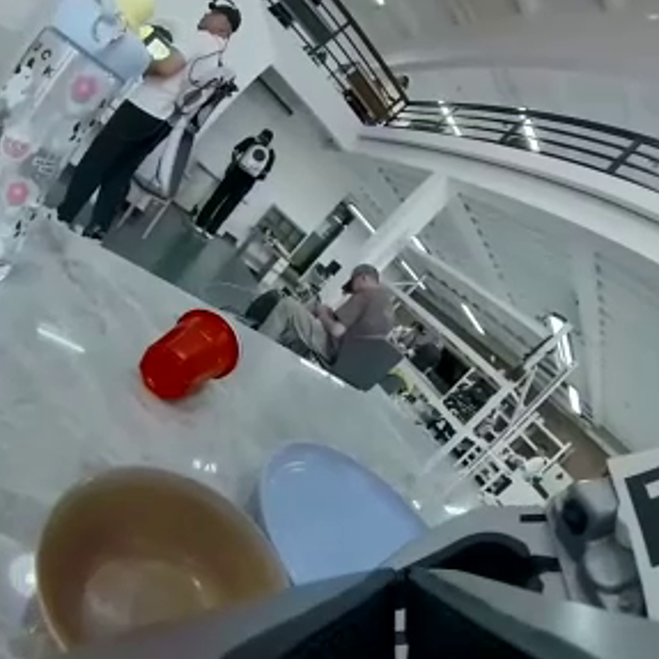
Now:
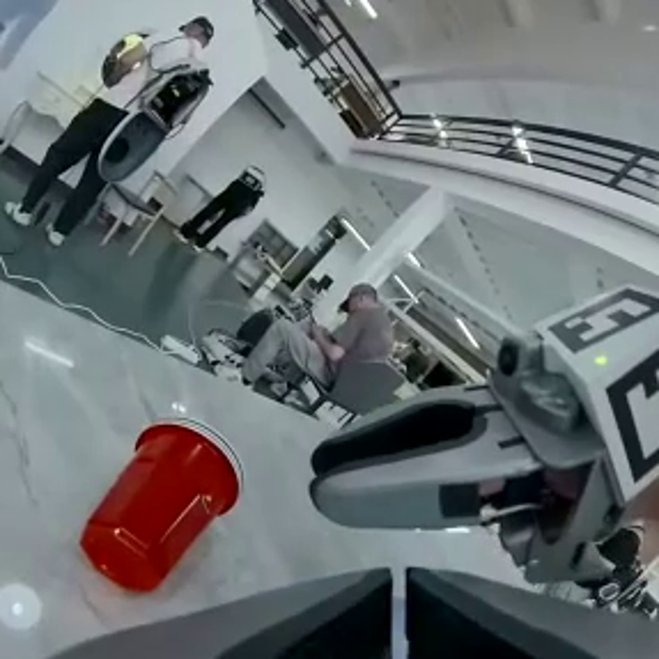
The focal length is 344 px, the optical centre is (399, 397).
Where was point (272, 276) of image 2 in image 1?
[280, 261]
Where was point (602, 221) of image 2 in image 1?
[603, 208]
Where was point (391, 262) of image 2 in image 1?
[395, 246]
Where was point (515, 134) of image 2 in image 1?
[520, 121]
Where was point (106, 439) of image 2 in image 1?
[152, 332]
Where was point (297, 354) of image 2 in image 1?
[302, 331]
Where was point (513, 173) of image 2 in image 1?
[516, 160]
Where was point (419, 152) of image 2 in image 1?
[424, 139]
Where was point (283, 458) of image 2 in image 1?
[277, 374]
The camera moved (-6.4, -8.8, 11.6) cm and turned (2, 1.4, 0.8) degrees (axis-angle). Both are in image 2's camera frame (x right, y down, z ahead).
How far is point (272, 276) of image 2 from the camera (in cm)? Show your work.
Match in image 1: (280, 261)
Lens distortion: too large to triangulate
Depth ~ 501.6 cm
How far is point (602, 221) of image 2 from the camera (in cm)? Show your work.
Match in image 1: (603, 208)
Lens distortion: too large to triangulate
Depth ~ 205.3 cm
